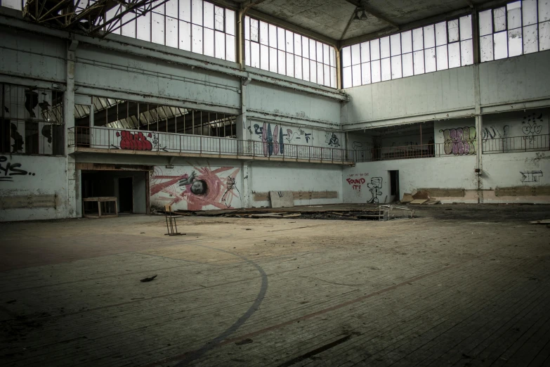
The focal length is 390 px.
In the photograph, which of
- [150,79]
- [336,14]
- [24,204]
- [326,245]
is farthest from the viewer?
[336,14]

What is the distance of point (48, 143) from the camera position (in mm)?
17766

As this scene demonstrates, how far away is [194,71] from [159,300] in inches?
830

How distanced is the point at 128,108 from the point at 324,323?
1979 centimetres

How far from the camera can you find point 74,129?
1831 centimetres

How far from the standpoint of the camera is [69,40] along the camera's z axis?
18.2 m

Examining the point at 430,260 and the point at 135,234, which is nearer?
the point at 430,260

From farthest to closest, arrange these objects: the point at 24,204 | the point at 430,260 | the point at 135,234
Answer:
the point at 24,204 → the point at 135,234 → the point at 430,260

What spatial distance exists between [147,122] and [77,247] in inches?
563

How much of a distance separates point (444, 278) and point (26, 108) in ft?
60.7

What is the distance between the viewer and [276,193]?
27562 mm

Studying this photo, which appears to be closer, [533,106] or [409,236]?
[409,236]

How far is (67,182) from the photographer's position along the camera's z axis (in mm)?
18094

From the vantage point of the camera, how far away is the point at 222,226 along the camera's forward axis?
41.0 ft

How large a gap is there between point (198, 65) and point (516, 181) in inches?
823

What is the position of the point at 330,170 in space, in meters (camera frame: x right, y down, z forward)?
(4.52, -1.06, 32.03)

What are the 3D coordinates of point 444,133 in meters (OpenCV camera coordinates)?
(12.82, -3.79, 29.64)

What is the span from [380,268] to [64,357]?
385 cm

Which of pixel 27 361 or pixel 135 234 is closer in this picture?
pixel 27 361

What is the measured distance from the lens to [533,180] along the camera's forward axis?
79.4 feet

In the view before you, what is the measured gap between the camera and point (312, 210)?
19672mm

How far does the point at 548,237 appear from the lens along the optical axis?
767cm

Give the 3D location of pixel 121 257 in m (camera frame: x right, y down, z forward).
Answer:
(-2.55, 1.23, 6.53)
